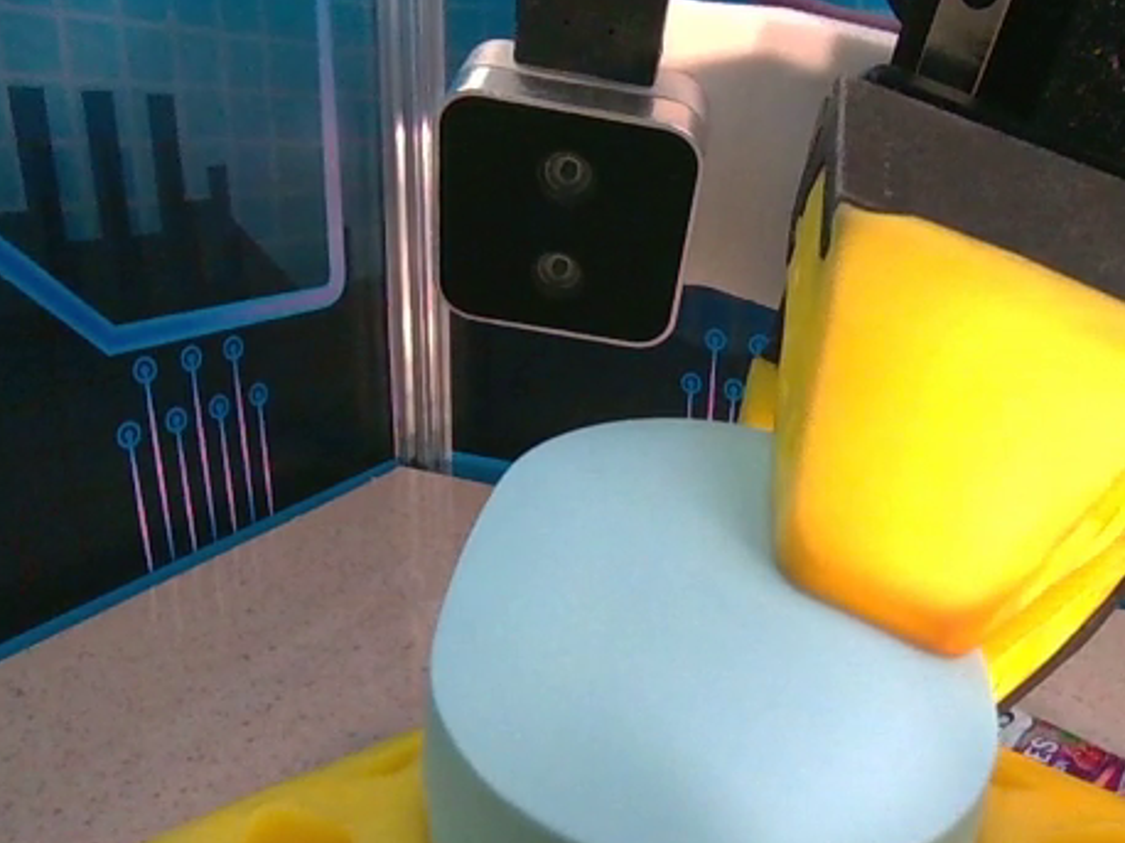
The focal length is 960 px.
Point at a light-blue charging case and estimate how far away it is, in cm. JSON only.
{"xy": [706, 787], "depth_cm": 5.6}
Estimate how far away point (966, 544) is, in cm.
7.1
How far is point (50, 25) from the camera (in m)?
0.526
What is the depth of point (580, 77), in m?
0.148
